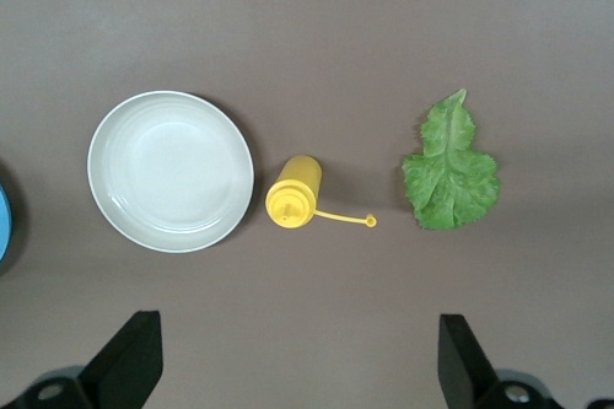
[request] Which side of the frame, left or right, would you cut away to lose the lettuce leaf while keeping the yellow squeeze bottle at (x=290, y=203)?
[reply] right
[request] If the image's left-right axis were kept as is, which side of the yellow squeeze bottle at (x=290, y=203) would the lettuce leaf be on: right or left?
[reply] right
